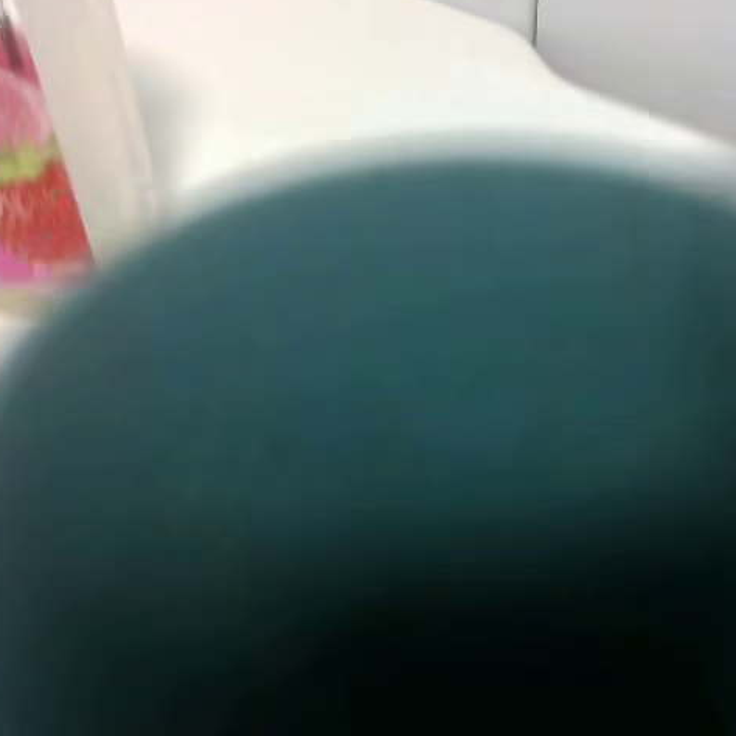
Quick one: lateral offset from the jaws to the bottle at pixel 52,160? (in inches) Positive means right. -3.8
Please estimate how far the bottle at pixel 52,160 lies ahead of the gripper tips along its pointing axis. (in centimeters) 12.5
